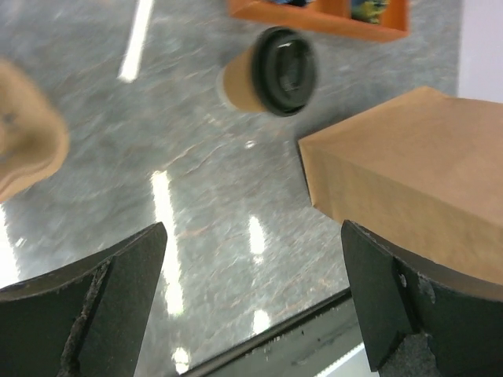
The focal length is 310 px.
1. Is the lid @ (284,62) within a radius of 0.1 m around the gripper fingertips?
Nope
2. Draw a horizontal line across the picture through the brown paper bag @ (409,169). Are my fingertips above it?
Nope
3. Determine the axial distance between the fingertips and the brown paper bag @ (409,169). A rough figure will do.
0.14 m
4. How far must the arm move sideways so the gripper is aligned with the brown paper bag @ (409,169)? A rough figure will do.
Right 0.17 m
